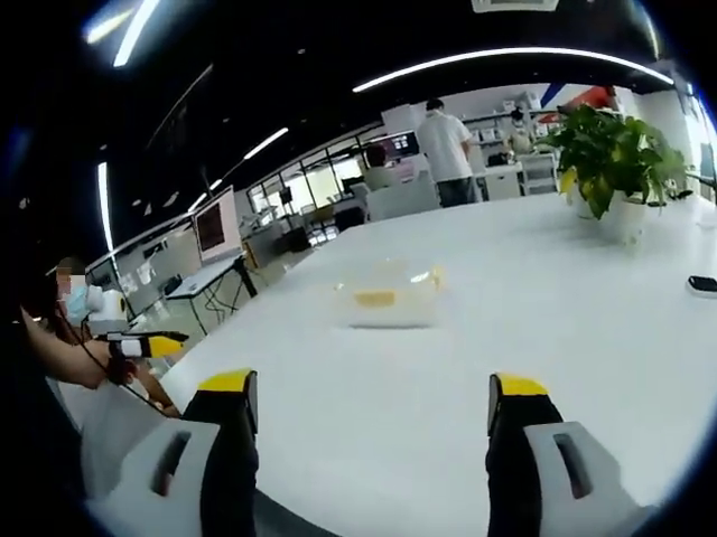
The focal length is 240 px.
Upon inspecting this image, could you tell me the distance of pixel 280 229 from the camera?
5271 mm

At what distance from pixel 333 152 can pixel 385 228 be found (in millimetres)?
5654

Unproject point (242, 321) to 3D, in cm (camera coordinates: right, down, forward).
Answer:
(-35.4, 13.9, 59.7)

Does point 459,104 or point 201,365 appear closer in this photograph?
point 201,365

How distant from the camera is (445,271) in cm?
50.2

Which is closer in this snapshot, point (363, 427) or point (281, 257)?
point (363, 427)

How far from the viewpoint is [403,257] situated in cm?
65.2

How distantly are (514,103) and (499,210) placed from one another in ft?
18.96

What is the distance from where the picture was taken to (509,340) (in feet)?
0.86

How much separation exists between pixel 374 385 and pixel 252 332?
373mm

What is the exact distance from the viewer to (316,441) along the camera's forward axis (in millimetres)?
215

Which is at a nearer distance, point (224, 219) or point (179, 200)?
point (224, 219)

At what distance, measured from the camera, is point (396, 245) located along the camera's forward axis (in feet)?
2.58

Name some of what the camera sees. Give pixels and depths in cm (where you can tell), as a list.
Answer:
- dark phone (704,285)
- table (538,302): 30.0 cm
- container (390,298): 34.8 cm

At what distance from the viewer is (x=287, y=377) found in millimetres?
336

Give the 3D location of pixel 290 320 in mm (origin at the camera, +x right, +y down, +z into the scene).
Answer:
(-176, 110, 518)

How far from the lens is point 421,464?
0.530ft

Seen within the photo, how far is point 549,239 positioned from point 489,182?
254.6 cm
